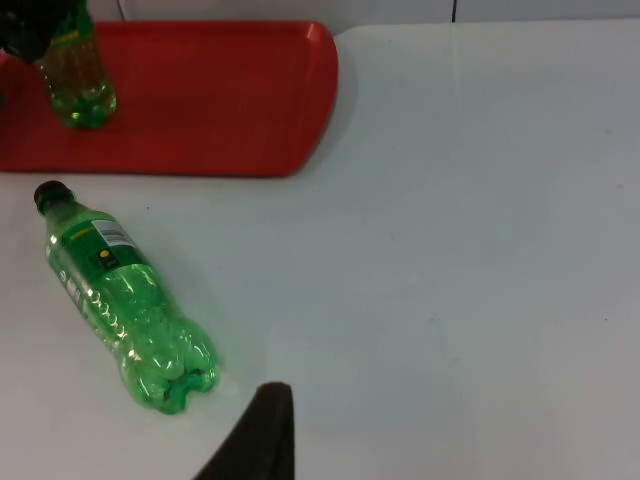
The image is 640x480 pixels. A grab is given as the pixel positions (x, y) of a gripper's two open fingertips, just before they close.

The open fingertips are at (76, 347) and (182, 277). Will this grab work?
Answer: Yes

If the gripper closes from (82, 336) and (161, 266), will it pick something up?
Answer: Yes

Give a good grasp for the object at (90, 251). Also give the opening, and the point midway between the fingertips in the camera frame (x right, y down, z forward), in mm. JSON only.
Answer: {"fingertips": [[56, 306], [154, 250]], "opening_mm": 81, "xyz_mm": [-162, 16, 469]}

